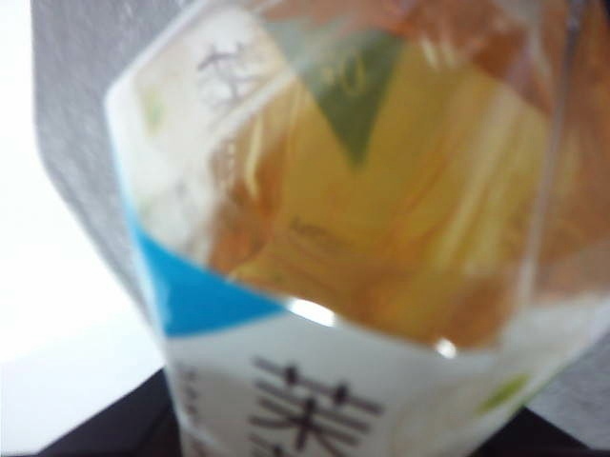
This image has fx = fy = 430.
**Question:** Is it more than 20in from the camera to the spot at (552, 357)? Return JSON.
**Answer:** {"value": false}

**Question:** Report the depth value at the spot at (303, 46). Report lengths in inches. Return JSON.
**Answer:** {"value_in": 9.9}

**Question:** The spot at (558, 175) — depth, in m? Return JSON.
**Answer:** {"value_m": 0.207}

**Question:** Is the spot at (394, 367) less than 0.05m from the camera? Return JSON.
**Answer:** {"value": false}

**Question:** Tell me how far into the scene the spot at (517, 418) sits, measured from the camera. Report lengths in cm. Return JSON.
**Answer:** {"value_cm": 7.4}

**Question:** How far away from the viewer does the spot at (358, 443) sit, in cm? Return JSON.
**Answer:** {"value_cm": 6.4}

